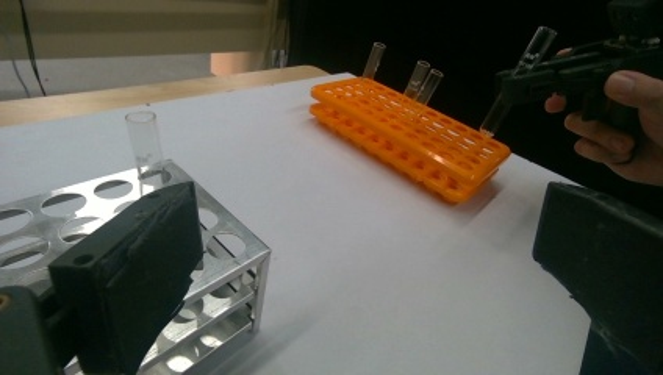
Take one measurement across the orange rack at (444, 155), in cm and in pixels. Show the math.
Real size ~ 24.5 cm
Edges: (317, 85), (487, 179)
Size in pixels = sqrt((487 - 317)**2 + (179 - 85)**2) = 194 px
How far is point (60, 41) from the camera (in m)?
1.242
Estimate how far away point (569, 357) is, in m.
0.250
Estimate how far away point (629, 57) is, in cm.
26.7
